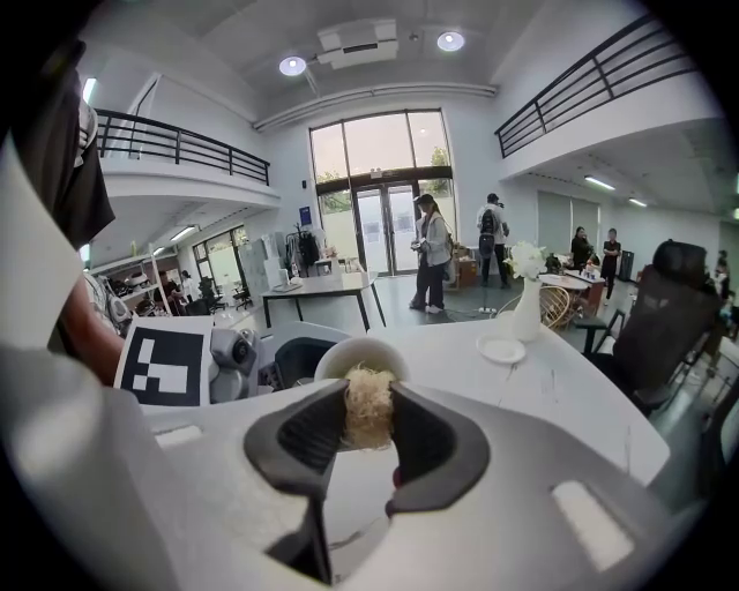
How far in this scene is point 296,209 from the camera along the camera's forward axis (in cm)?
407.7

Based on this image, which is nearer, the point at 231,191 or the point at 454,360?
the point at 454,360

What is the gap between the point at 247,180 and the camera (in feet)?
9.53

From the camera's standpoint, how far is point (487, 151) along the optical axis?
3.00m

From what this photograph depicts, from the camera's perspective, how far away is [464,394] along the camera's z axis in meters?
0.35

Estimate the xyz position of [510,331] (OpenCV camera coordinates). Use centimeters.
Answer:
(47.0, 12.4, 48.7)

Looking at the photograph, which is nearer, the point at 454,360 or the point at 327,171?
the point at 454,360

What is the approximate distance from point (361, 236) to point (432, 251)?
265.3 cm

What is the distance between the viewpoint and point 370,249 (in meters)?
4.47

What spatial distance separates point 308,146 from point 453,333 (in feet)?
17.39

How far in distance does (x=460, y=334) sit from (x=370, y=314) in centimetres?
218.2

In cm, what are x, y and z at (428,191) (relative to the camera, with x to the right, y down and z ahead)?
(142.4, -256.6, 380.4)

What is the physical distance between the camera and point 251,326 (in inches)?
123.34

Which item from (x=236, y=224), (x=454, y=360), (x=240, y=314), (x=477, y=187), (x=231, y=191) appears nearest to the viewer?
(x=454, y=360)

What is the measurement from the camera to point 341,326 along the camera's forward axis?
2477 millimetres

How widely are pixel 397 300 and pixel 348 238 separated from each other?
7.670 ft

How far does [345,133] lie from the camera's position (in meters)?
3.50
